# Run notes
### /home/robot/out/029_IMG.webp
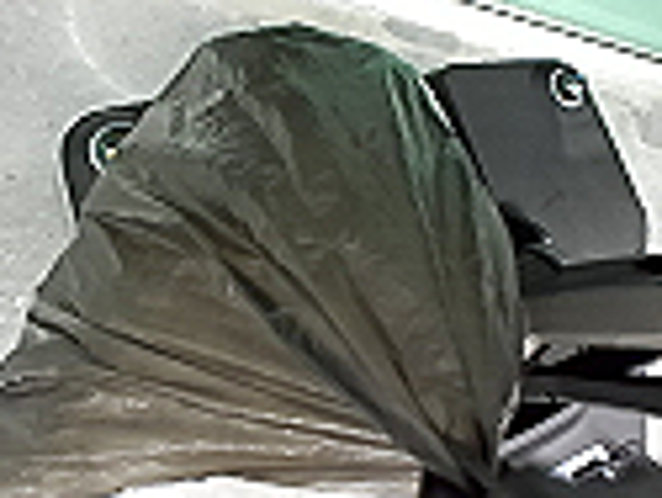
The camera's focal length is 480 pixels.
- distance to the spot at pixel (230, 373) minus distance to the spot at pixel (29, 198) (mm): -526
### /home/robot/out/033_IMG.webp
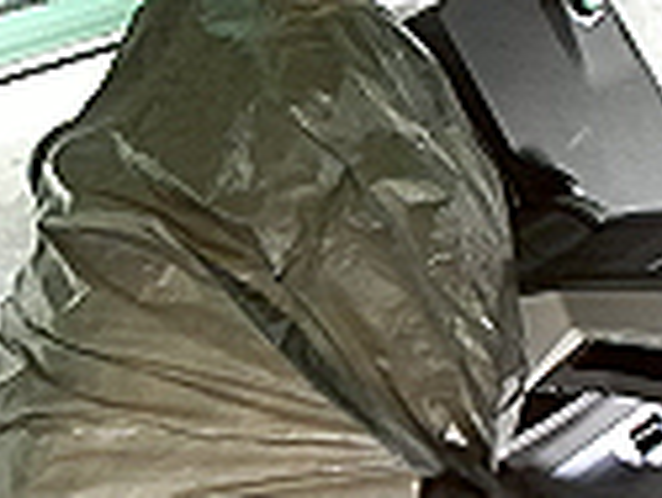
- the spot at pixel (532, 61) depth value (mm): 515
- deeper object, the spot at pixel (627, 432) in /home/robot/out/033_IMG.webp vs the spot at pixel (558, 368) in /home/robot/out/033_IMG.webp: spot at pixel (627, 432) in /home/robot/out/033_IMG.webp
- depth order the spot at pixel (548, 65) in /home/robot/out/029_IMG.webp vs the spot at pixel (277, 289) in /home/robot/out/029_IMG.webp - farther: spot at pixel (548, 65) in /home/robot/out/029_IMG.webp
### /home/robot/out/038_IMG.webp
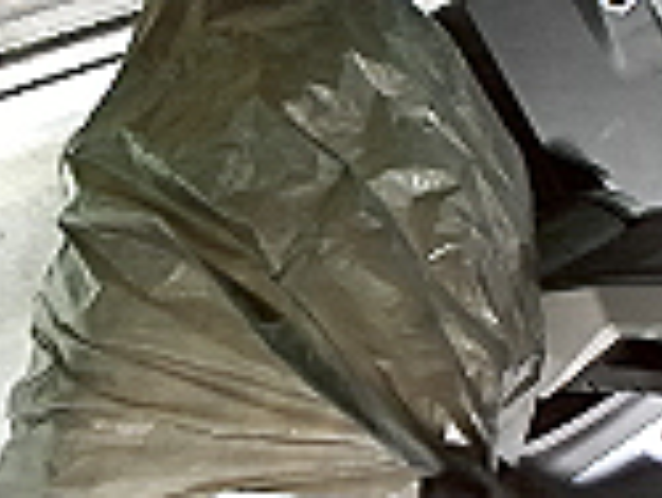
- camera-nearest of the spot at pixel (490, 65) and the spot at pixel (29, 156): spot at pixel (490, 65)
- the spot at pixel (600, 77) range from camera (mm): 503
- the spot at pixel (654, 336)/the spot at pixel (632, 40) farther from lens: spot at pixel (632, 40)
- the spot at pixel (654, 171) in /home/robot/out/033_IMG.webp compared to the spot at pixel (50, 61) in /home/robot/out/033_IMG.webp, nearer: spot at pixel (654, 171) in /home/robot/out/033_IMG.webp
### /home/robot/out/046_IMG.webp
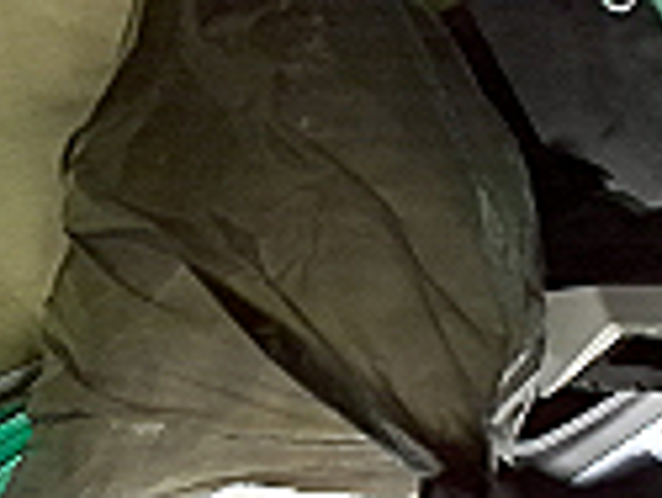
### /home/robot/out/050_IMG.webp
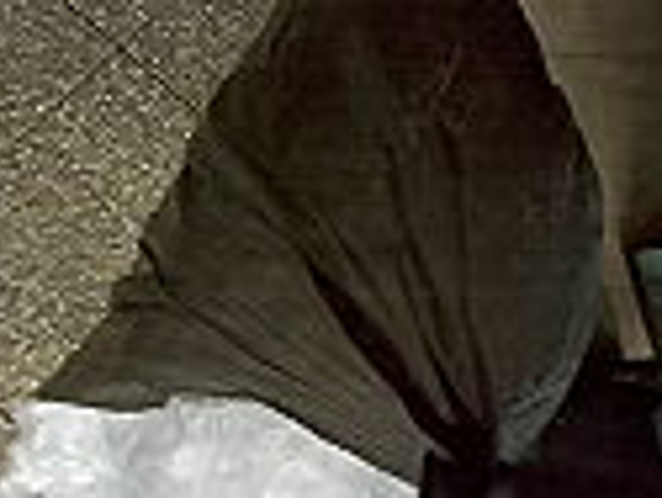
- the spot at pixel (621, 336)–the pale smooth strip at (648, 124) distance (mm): 511
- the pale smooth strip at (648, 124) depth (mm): 1073
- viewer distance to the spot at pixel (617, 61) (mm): 1084
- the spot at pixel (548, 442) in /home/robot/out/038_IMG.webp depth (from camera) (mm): 393
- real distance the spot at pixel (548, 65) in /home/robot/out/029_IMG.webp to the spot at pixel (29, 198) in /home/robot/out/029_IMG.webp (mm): 728
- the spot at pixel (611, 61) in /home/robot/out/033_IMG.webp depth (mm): 535
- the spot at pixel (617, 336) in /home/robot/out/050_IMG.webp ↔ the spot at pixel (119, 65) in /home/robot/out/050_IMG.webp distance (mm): 1101
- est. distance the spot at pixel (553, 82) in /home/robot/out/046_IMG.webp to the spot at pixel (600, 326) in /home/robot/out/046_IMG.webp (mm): 338
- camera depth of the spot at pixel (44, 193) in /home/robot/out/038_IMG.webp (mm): 691
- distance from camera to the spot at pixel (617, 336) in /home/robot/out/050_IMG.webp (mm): 959
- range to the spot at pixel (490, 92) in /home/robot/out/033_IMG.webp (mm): 498
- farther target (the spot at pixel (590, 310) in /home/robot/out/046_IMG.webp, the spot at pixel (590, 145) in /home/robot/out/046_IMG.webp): spot at pixel (590, 145) in /home/robot/out/046_IMG.webp
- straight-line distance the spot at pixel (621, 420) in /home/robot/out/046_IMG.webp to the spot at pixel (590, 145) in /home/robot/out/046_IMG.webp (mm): 272
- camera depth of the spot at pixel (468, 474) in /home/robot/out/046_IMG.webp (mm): 105
